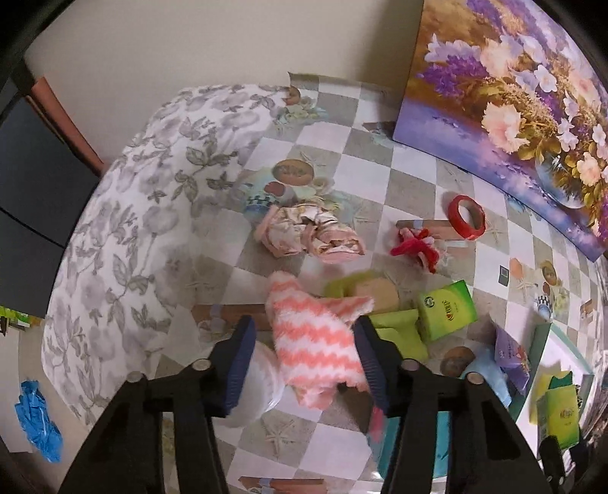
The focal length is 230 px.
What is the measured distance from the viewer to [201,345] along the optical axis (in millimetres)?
214

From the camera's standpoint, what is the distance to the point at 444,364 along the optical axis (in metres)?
0.20

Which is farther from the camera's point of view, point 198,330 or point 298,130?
point 298,130

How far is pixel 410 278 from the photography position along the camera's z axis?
0.743ft

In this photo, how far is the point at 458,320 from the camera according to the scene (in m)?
0.19

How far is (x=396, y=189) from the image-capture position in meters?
0.26

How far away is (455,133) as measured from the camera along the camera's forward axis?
23.3cm

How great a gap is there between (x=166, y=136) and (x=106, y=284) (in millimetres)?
268

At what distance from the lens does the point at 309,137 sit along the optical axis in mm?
293

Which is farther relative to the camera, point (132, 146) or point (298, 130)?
point (132, 146)

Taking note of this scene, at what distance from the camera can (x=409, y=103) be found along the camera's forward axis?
23.0 cm

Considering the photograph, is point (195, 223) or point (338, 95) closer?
point (195, 223)

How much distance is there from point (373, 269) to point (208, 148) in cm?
28.3

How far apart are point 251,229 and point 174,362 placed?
17.2cm

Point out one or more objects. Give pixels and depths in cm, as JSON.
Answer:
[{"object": "fluffy pink-and-white striped sock", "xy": [315, 342], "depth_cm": 14.2}, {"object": "crumpled floral cloth", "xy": [307, 231], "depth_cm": 21.9}]

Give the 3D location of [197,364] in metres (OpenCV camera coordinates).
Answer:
(-0.040, 0.039, 0.075)

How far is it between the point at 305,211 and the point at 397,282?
0.12 m

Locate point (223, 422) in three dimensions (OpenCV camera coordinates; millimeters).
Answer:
(-45, 92, 104)
